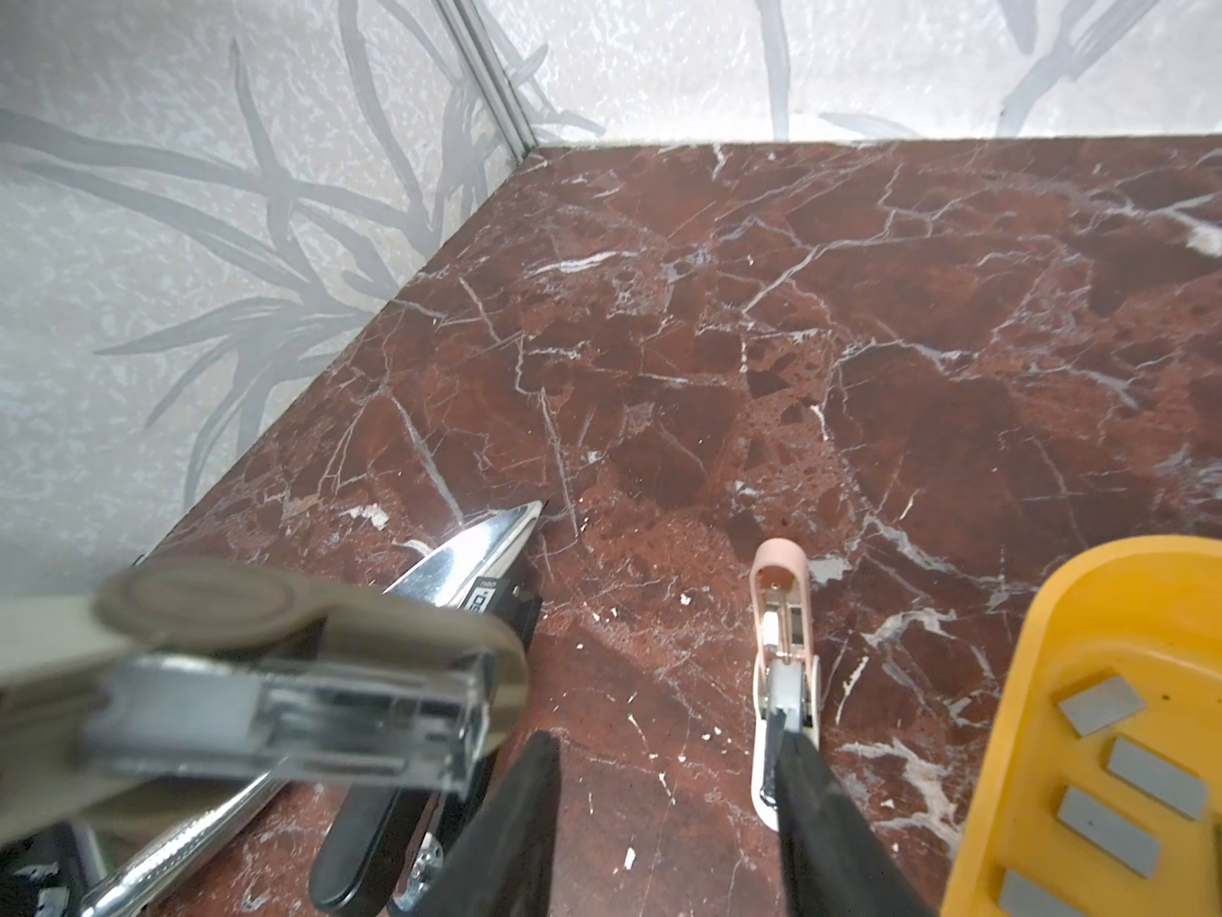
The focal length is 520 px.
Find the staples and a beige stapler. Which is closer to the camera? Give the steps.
Staples: pixel (1101, 706), depth ≈ 20.3 cm
Beige stapler: pixel (324, 625), depth ≈ 8.6 cm
Comparison: 8.6 < 20.3
Closer to the camera: beige stapler
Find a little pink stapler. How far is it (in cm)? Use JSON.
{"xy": [779, 601], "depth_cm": 21.7}
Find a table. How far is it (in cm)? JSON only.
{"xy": [900, 352], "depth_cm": 33.3}
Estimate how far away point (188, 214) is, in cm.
50.6
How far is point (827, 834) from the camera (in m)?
0.068
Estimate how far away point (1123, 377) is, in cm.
27.9
